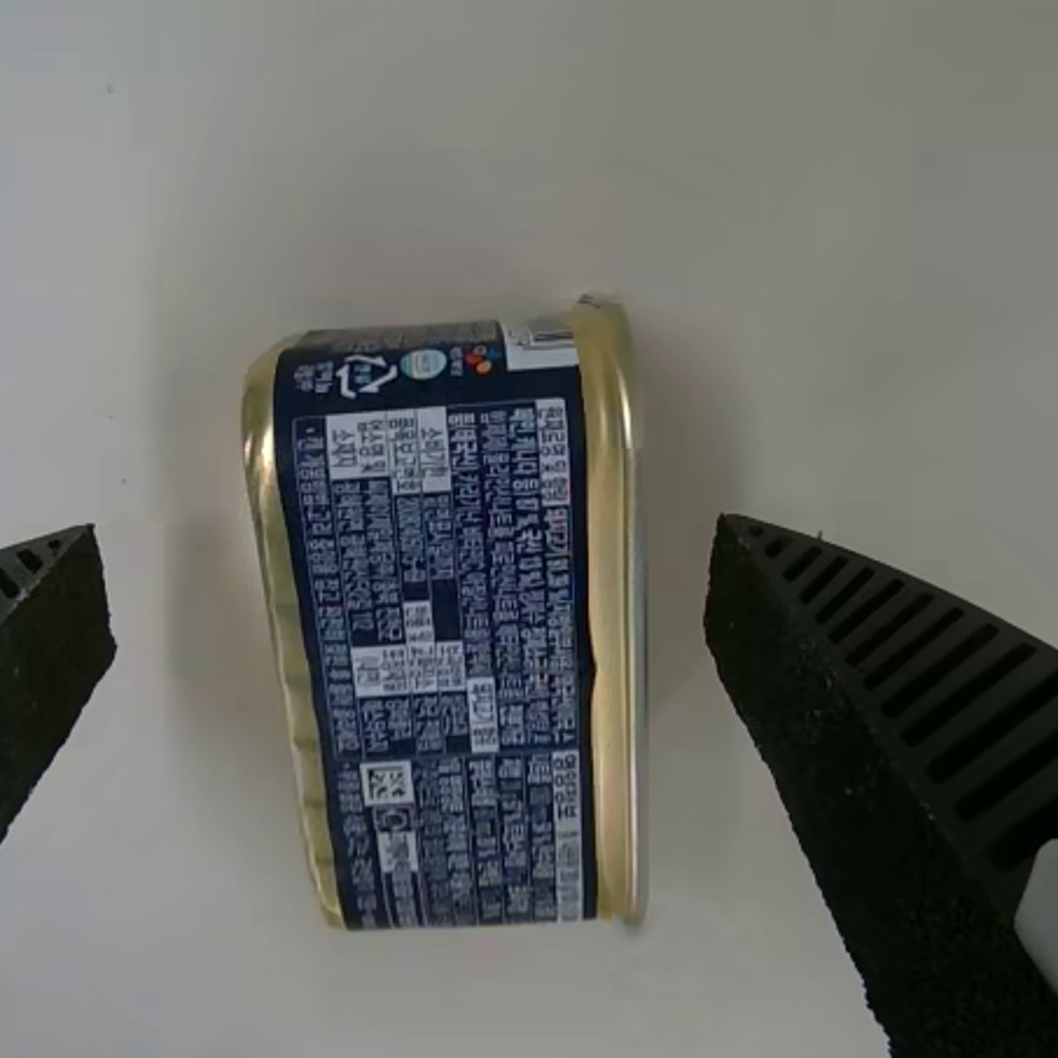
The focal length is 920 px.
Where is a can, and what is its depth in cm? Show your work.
Pixel: (444, 468)
Endpoints: (269, 619), (643, 608)
Apparent size = √((643 - 269)² + (619 - 608)²) = 374 px
Real size ≈ 5.0 cm
Depth = focal length · real size / apparent size = 920 · 5.0 / 374 = 12.3 cm
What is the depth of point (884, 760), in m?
0.079
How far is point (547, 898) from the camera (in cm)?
13.7
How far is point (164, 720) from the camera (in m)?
0.181
